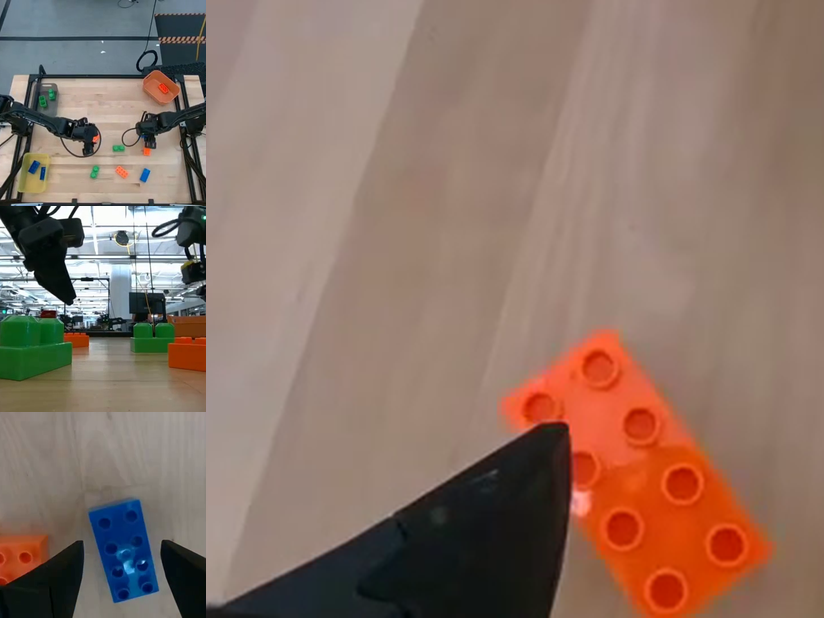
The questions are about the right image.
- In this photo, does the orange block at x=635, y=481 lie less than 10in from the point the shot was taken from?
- yes
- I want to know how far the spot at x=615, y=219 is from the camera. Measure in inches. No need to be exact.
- 8in
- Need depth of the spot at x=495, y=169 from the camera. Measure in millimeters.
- 204mm
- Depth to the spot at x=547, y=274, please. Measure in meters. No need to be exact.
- 0.19m
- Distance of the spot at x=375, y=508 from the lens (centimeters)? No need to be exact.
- 19cm
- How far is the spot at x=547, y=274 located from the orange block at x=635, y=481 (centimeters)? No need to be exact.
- 6cm
